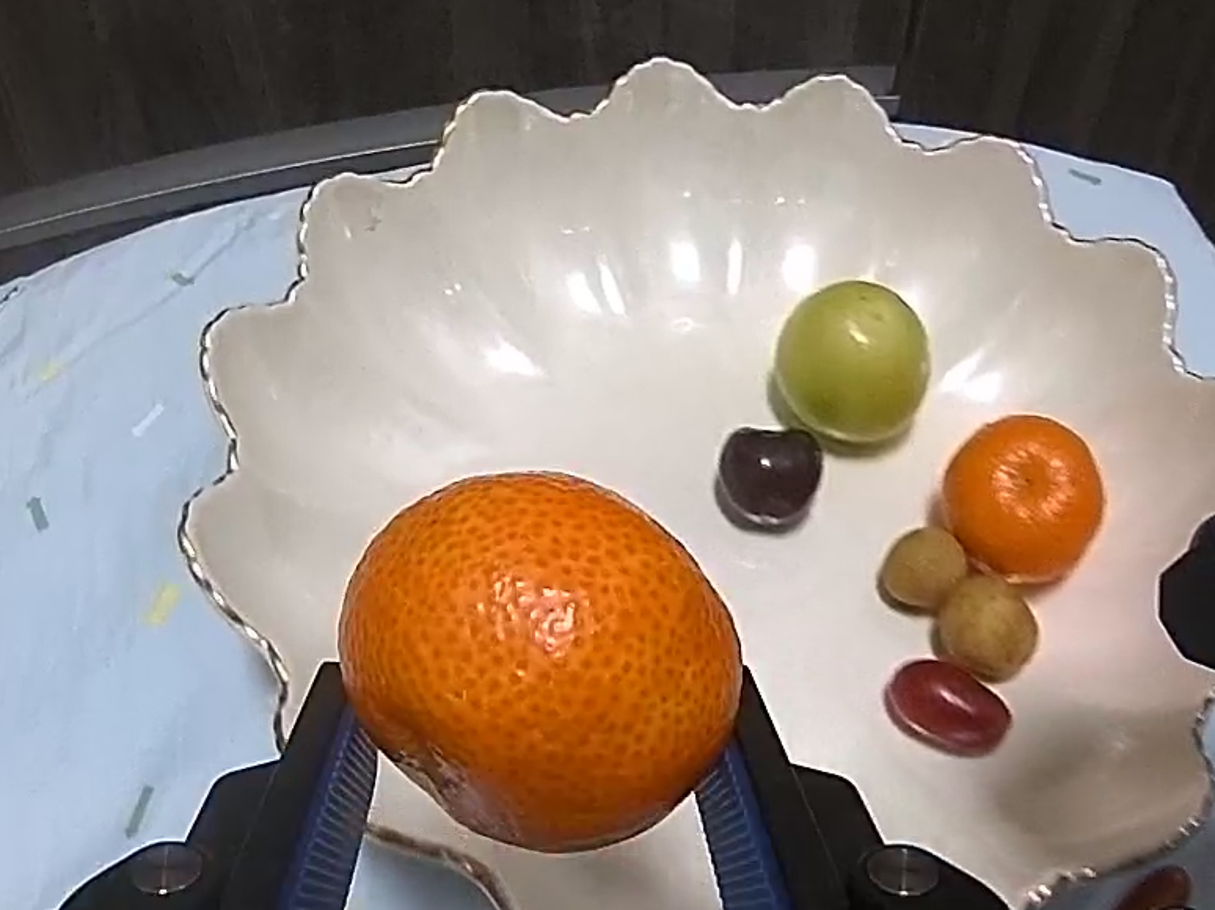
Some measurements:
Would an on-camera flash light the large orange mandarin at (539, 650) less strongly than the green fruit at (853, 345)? No.
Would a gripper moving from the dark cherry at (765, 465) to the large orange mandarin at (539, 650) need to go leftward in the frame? Yes.
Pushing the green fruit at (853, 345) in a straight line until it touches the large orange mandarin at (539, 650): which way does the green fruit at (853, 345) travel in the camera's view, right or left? Left.
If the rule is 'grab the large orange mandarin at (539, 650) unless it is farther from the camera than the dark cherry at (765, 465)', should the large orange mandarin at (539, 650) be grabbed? Yes.
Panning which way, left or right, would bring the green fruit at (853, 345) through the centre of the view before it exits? Right.
